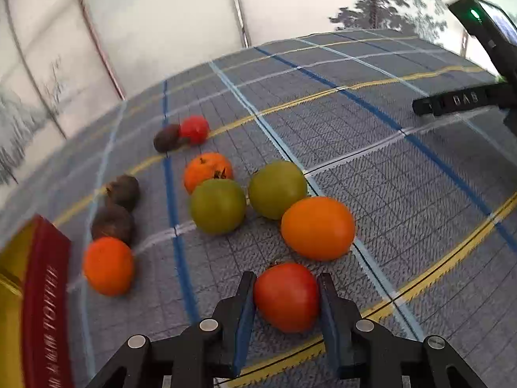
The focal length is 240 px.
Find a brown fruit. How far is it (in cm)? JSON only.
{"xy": [112, 220], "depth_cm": 15.1}
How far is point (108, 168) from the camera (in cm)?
24.1
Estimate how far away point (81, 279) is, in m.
0.15
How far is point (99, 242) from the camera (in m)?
0.13
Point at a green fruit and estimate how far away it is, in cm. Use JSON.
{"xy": [278, 185], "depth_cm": 13.7}
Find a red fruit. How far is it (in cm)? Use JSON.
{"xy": [285, 291], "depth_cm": 9.6}
